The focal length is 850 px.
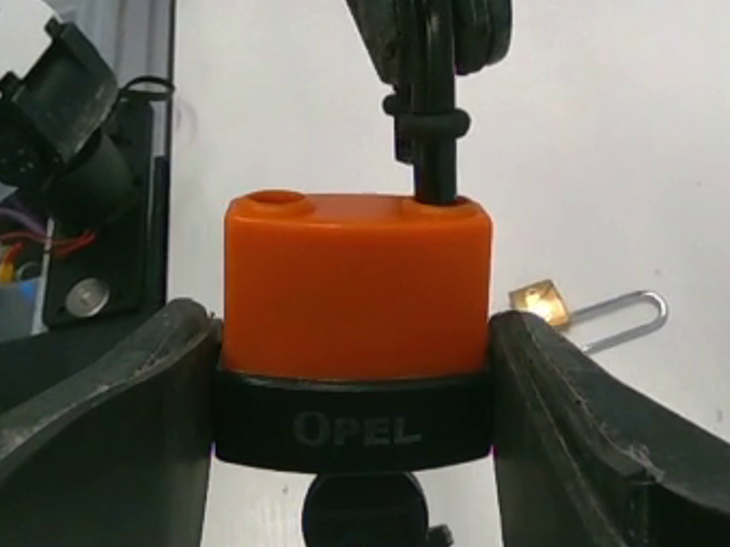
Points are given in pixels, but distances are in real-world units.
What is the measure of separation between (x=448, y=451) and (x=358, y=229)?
3.9 cm

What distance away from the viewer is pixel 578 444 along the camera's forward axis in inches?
3.40

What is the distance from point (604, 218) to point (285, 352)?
16.40 inches

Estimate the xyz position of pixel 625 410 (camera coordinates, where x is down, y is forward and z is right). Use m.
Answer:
(0.015, 0.094, 0.029)

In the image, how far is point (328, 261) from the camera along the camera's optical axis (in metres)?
0.126

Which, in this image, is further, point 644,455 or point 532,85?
point 532,85

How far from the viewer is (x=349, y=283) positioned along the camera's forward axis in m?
0.127

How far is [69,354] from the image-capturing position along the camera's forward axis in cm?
54.0

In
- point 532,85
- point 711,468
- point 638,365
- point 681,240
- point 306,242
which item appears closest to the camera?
point 711,468

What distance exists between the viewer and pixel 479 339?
0.133 metres

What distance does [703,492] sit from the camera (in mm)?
68

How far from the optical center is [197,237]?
57.6 centimetres

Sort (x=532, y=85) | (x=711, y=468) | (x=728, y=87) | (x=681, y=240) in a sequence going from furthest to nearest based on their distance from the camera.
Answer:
(x=532, y=85)
(x=728, y=87)
(x=681, y=240)
(x=711, y=468)

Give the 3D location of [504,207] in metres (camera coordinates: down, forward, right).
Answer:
(-0.042, 0.533, 0.088)

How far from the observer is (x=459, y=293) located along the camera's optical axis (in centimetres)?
12.9

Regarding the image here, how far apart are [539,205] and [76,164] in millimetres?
295

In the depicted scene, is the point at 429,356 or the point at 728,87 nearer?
the point at 429,356

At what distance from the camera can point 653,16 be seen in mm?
596

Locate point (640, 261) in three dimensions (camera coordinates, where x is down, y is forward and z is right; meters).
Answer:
(-0.007, 0.492, 0.161)

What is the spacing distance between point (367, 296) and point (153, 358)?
0.109 feet

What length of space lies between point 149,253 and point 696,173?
35.5cm

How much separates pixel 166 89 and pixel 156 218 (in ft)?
0.427

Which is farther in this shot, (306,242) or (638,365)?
(638,365)
